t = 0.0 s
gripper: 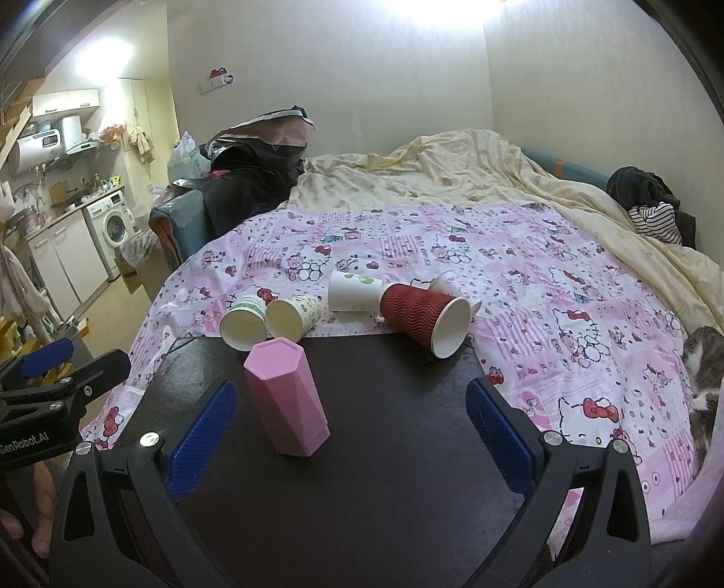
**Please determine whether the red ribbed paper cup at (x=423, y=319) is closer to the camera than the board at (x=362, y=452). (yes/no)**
no

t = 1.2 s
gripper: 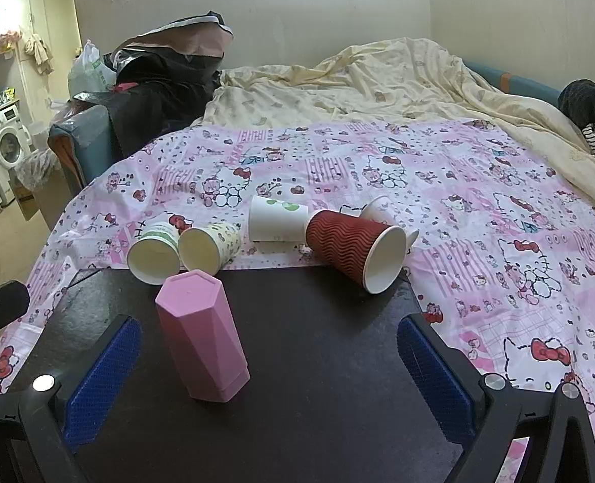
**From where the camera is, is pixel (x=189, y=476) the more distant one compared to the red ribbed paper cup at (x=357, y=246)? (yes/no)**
no

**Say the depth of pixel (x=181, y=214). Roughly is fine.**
53 centimeters

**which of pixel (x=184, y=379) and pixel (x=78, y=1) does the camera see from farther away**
pixel (x=78, y=1)

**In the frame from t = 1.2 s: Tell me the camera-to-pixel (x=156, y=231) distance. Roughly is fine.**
39 centimeters

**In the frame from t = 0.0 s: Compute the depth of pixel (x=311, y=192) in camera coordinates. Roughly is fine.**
115 centimeters

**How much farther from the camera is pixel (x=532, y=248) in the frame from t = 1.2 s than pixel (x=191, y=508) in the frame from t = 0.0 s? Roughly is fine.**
20 centimeters

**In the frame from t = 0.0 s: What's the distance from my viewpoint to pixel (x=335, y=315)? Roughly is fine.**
47 centimeters

